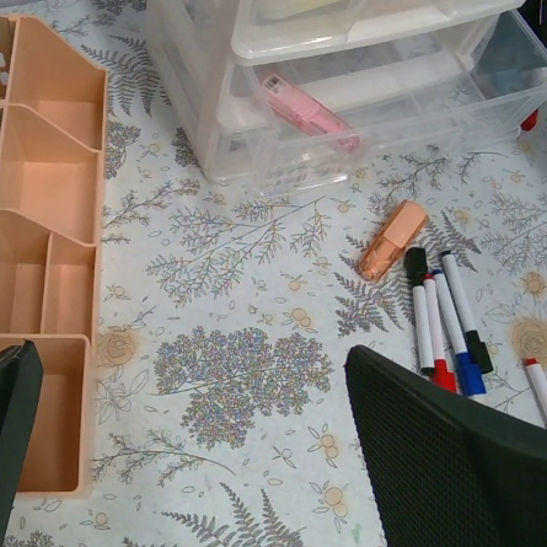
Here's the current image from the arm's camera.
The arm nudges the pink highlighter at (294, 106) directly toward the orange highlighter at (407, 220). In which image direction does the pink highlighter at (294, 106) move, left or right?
right
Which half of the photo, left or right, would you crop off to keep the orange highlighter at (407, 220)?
left
